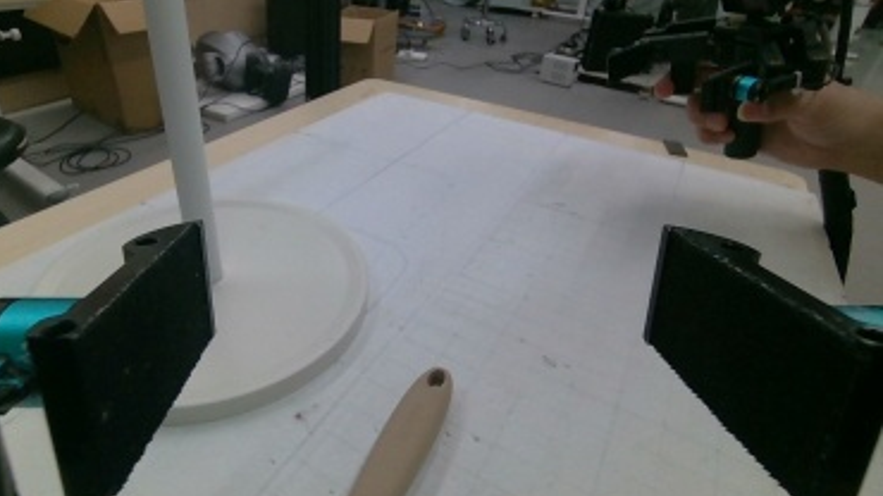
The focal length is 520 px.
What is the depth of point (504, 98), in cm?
277.7
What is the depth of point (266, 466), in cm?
23.7
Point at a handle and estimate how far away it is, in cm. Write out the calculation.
Location: (392, 466)
Endpoints: (381, 430), (425, 454)
Size in pixels = sqrt((425 - 381)^2 + (454 - 430)^2) = 50 px
Actual size: about 2.3 cm
Depth = focal length * actual size / size in pixels = 520 * 2.3 / 50 = 23.9 cm
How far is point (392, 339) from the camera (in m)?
0.313
